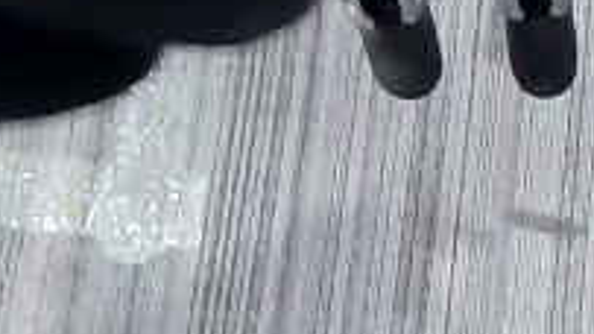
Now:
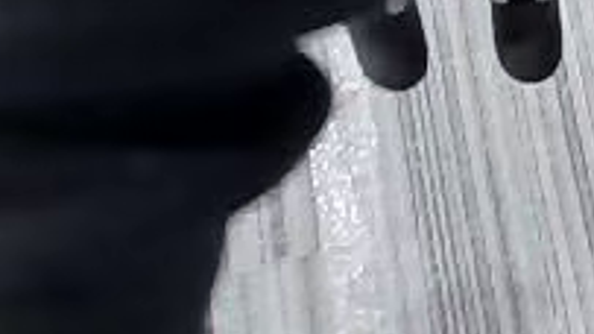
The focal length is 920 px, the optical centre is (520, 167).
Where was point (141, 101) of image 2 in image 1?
on the gripper
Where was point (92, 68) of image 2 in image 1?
on the gripper
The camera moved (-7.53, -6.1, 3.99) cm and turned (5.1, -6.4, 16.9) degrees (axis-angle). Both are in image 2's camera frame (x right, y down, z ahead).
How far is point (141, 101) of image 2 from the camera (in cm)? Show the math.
Same point in image 1: it moves with the camera, so can't triangulate
Depth by eye ≈ 5.9 cm
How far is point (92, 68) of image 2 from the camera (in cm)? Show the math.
Same point in image 1: it moves with the camera, so can't triangulate
Depth by eye ≈ 5.5 cm
